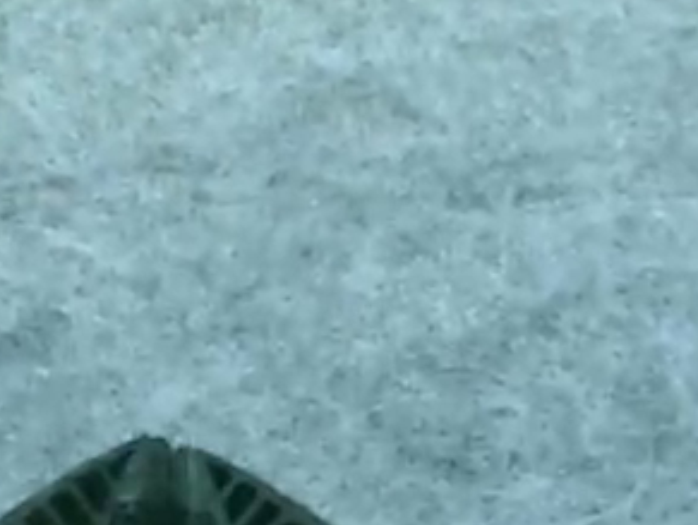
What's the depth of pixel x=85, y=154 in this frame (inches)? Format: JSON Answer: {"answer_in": 6.7}
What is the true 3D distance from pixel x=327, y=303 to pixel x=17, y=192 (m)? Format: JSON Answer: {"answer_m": 0.052}
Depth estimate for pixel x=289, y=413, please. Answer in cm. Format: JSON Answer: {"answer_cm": 16.1}
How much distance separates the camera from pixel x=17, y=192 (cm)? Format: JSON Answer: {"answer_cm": 16.7}
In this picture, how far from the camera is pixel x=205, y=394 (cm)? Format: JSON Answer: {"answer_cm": 16.0}
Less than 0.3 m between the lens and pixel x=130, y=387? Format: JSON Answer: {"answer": true}
